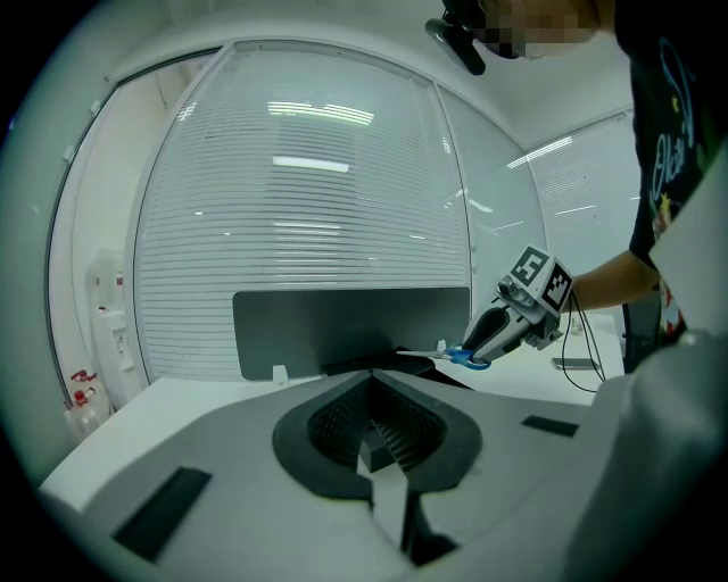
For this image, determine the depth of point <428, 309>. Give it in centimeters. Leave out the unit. 56.2
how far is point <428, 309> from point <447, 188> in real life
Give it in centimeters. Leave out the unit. 54.0
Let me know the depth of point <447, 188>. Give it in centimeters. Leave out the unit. 65.1
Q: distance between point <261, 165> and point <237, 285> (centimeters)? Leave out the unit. 36.4
